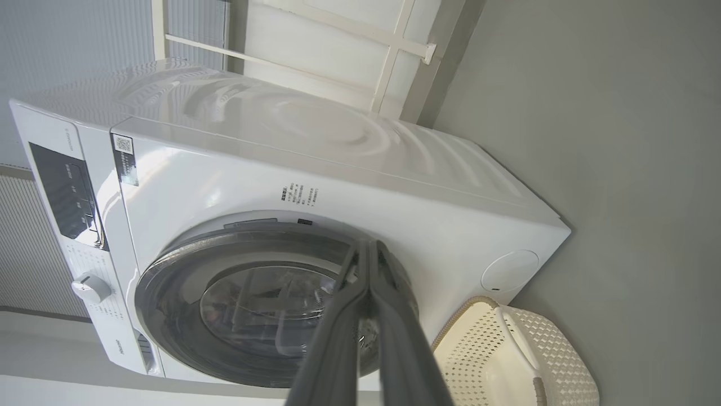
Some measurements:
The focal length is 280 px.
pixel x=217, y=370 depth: 19.8 inches
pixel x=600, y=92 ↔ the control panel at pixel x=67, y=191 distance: 31.3 inches
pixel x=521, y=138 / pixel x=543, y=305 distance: 13.9 inches
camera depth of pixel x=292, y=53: 39.1 inches
